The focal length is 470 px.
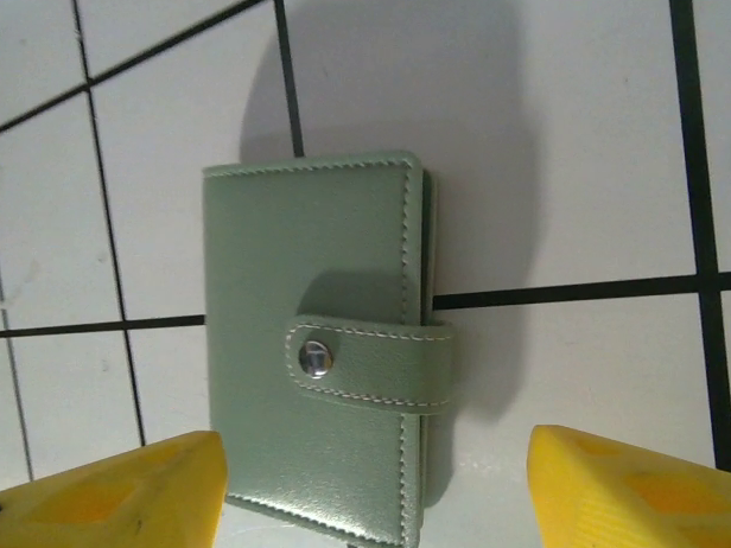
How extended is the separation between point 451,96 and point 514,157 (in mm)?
23

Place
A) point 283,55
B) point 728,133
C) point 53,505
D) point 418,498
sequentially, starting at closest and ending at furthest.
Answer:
point 53,505 < point 728,133 < point 418,498 < point 283,55

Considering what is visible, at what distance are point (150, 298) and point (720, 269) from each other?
183 millimetres

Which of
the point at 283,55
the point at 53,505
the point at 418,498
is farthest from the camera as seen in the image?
the point at 283,55

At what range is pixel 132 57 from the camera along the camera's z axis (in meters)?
0.18

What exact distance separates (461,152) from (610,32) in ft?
0.13

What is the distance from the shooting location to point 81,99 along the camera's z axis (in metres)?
0.20

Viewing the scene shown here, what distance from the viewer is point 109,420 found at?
20.6 centimetres

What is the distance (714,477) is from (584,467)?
1.8 cm

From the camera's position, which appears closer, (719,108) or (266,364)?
(719,108)

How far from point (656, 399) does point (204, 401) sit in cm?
14.6

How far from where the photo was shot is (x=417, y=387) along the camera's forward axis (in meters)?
0.11

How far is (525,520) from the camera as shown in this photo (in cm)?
12.1

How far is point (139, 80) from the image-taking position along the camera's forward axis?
0.18 m

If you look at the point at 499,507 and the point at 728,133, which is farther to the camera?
the point at 499,507

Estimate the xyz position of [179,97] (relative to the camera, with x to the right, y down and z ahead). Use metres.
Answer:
(-0.066, -0.063, 0.167)

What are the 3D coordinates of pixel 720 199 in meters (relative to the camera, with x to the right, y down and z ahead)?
(0.073, -0.015, 0.096)

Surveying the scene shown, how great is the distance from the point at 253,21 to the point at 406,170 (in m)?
0.08

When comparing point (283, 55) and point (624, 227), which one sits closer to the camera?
point (624, 227)

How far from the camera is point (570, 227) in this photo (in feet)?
0.36

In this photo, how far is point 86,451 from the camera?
218 millimetres

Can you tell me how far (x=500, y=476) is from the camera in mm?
124

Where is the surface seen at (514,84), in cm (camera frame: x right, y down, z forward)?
(3.6, -4.6, 11.4)
